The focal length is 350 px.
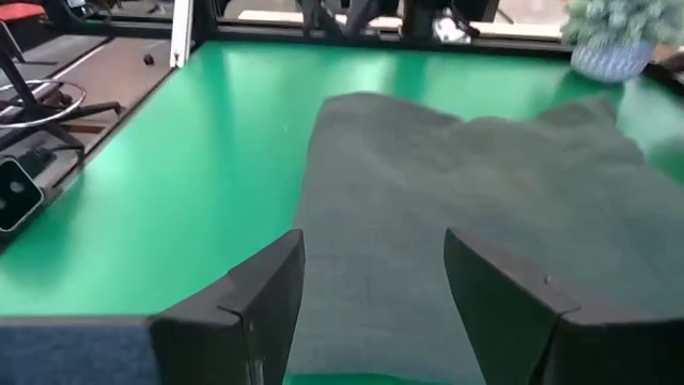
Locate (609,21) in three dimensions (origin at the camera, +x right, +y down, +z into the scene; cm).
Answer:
(34.7, -21.8, 43.9)

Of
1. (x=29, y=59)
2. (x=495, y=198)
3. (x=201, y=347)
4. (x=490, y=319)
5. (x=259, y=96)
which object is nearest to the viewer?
(x=201, y=347)

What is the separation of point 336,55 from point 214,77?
0.196 m

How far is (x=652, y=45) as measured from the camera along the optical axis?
44.8 cm

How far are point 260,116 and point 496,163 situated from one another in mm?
264

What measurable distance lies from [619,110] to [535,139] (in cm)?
25.3

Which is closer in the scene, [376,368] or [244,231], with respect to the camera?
[376,368]

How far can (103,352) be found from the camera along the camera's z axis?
0.034 m

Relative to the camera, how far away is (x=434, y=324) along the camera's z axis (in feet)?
0.648

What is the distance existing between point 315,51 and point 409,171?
375 mm

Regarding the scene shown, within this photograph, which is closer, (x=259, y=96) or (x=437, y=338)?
(x=437, y=338)

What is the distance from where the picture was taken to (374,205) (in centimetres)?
24.3

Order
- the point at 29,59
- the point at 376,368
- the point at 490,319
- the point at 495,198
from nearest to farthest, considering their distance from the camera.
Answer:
the point at 490,319, the point at 376,368, the point at 495,198, the point at 29,59

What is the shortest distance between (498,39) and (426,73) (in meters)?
0.193

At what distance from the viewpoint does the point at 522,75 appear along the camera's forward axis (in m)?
0.527

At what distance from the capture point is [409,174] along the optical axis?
26.7cm

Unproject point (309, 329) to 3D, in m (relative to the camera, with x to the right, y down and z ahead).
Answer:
(-0.017, 0.077, 0.191)

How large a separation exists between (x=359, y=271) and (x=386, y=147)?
0.122 metres

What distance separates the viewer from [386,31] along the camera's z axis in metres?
0.597

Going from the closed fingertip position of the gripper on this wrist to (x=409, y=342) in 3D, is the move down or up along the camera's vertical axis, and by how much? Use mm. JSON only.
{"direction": "down", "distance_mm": 65}

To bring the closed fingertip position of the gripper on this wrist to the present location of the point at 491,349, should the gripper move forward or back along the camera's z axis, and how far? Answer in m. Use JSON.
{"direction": "back", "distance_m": 0.029}

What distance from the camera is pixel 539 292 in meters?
0.065

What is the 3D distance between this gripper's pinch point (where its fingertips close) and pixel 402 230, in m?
0.128

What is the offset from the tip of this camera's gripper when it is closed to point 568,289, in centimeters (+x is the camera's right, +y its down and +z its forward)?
(3.4, 0.1, -4.2)

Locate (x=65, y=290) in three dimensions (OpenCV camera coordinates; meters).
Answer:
(-0.188, 0.067, 0.234)

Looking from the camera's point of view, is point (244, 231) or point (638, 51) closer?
point (244, 231)

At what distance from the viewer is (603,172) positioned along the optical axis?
266 millimetres
